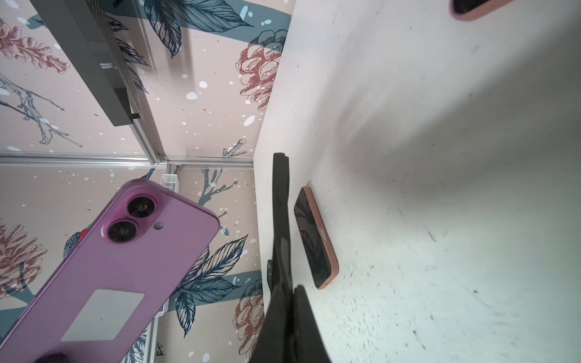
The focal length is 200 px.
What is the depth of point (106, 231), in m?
0.121
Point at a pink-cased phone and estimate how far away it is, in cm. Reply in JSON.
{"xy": [87, 315], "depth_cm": 13.4}
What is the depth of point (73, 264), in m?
0.121
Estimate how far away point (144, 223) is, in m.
0.131
